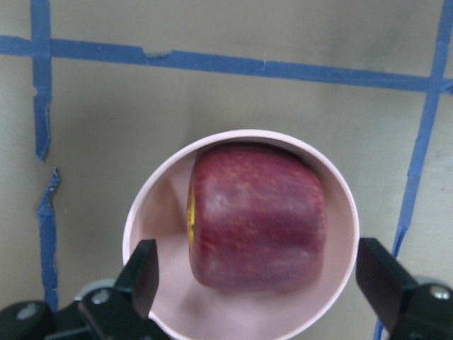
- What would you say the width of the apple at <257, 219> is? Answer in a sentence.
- That'd be about 0.075 metres.
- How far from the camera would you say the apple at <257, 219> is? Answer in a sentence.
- The depth is 0.166 metres.
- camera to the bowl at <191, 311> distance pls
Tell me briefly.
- Depth: 0.204 metres.
